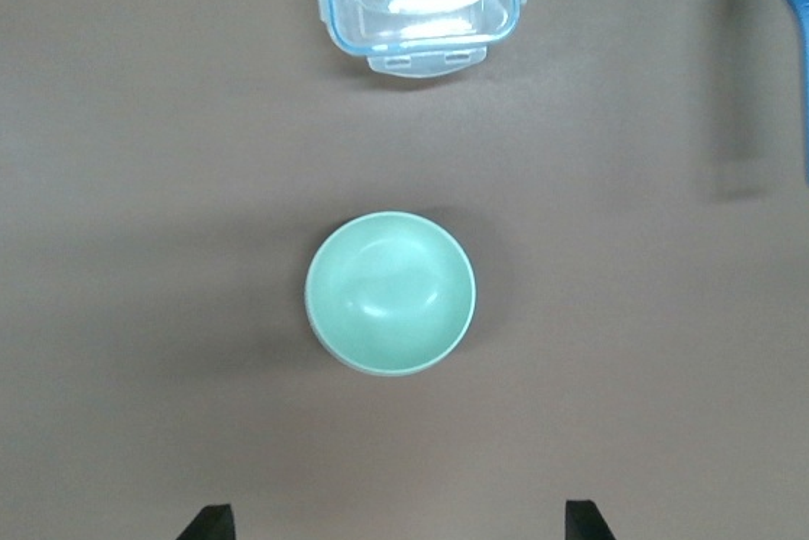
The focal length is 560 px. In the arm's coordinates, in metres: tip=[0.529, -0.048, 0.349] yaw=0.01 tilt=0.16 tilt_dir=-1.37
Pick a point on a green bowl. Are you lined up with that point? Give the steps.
Green bowl: pixel (391, 283)
Going straight down, the gripper lands at: (408, 273)
Error right in the picture: about -0.015 m
Error up in the picture: about -0.009 m
Picture right, in the arm's axes = (cos(yaw), sin(yaw)) = (cos(0.01), sin(0.01)) = (1.000, 0.010)
Picture up, in the arm's axes = (-sin(yaw), cos(yaw)) = (-0.010, 1.000)
Move = error right * picture right + error up * picture up = -0.015 * (1.000, 0.010) + (-0.009) * (-0.010, 1.000) = (-0.015, -0.009) m
Target = tip + move = (0.529, -0.048) + (-0.015, -0.009) = (0.514, -0.057) m
Distance to move = sqrt((-0.015)^2 + (-0.009)^2) = 0.017 m
Lined up (within 0.02 m)? 0.017 < 0.02, so yes
